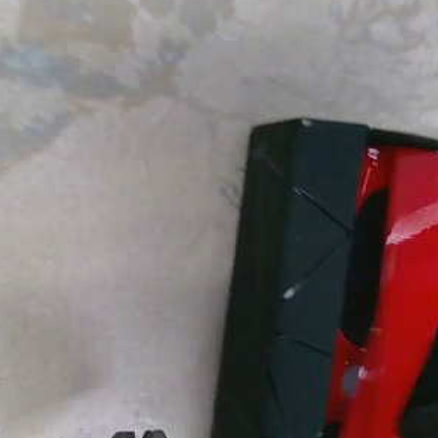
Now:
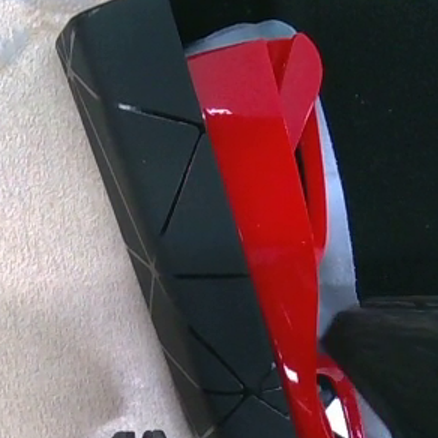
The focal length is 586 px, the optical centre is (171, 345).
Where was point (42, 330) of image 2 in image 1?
[68, 375]
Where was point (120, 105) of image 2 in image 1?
moved
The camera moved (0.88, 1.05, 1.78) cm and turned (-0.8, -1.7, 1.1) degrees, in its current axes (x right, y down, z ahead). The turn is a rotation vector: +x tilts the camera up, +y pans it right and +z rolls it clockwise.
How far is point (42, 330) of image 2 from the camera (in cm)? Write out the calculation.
In image 1: (68, 375)
Lens distortion: small
Without the rotation = (68, 375) rotated by (0.8, 1.7, -1.1) degrees = (86, 368)
Disparity in x = 86 - 42 = 44 px
Pixels from centre = 86 - 171 = -85 px
Depth = (focal length × move right - pixels from centre × move ahead) / disparity = (586 × 0.88 - (-85) × 1.78) / 44 = (515.68 - (-151.3)) / 44 = 666.98 / 44 = 15.2 cm
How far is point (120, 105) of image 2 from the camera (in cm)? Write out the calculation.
In image 1: it moved, so can't triangulate
Depth ≈ 11.7 cm
